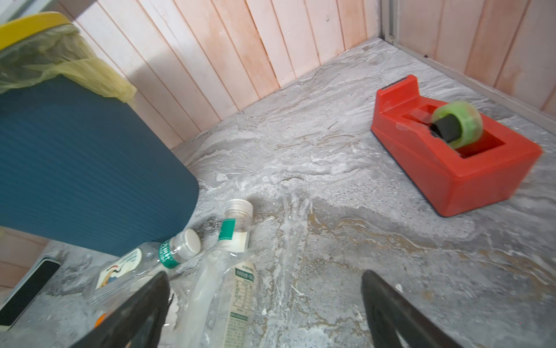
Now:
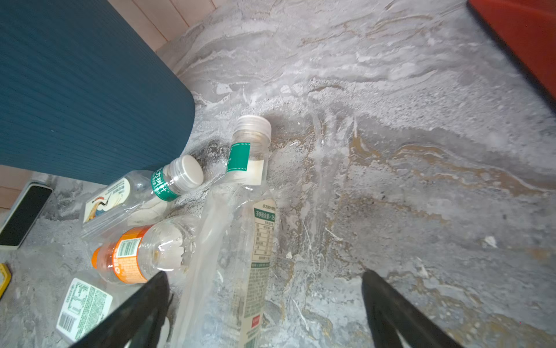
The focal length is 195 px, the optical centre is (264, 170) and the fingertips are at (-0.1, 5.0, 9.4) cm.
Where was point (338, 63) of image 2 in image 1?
[299, 162]
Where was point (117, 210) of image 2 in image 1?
[127, 276]
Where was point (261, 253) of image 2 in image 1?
[239, 305]
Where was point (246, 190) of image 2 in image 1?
[232, 257]
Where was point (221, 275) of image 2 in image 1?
[207, 336]
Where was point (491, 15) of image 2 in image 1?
[382, 138]
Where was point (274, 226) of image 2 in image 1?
[252, 285]
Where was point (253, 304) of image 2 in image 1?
out of view
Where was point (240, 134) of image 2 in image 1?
[230, 212]
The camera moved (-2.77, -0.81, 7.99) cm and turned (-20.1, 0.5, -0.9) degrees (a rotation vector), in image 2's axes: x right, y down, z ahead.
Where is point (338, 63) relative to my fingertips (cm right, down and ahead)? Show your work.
Match in image 1: (299, 162)
Lens distortion: small
Without the rotation = (299, 162) rotated by (20.1, -0.5, 0.9) degrees = (301, 90)
Parallax in x = 301 − 338 = -37 px
Pixels from centre = 301 − 264 = 37 px
Depth = (focal length × move right − pixels from centre × move ahead) ÷ parallax = (195 × (-2.77) − 37 × 7.99) ÷ (-37) = (-540.15 − 295.63) ÷ (-37) = -835.78 ÷ (-37) = 22.6 cm
Right of the camera ≈ 8.6 cm
Down from the camera ≈ -11.6 cm
Offset = (right, down, depth) − fingertips = (8.6, -11.6, 22.6) − (-0.1, 5.0, 9.4) = (8.7, -16.6, 13.2) cm
Between the fingers? no
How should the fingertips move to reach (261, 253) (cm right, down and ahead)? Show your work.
Match in image 1: (239, 305)
Lens distortion: small, but non-square pixels can throw off triangulation
Estimated depth ≈ 16.1 cm
Right of the camera ≈ -0.3 cm
Down from the camera ≈ 6.4 cm
Offset = (right, down, depth) − fingertips = (-0.3, 6.4, 16.1) − (-0.1, 5.0, 9.4) = (-0.2, 1.4, 6.7) cm
Between the fingers? no
